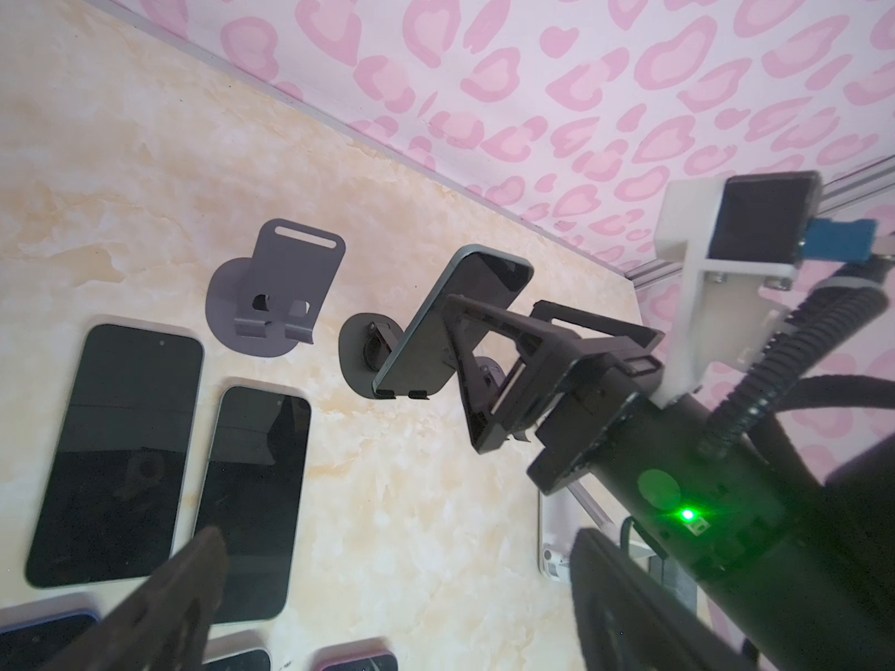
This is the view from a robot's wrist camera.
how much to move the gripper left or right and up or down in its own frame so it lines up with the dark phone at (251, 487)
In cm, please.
left 10.3 centimetres, down 12.9 centimetres
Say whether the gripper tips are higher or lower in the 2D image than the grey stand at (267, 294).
lower
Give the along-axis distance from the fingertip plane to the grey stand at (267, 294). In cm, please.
19.1 centimetres
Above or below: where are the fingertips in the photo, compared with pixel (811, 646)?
above
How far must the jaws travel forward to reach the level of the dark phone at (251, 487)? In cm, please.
13.9 centimetres
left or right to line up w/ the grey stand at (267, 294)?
left
